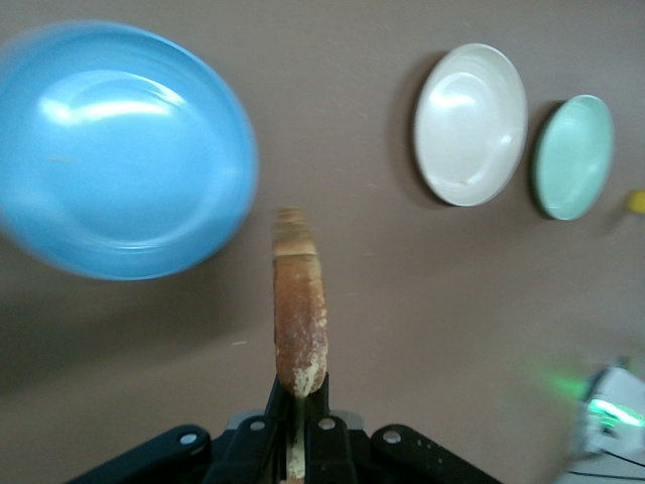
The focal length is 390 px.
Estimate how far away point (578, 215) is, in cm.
67.6
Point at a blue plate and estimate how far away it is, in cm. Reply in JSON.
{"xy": [128, 158], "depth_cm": 33.5}
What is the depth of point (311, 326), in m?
0.137
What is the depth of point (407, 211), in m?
0.514
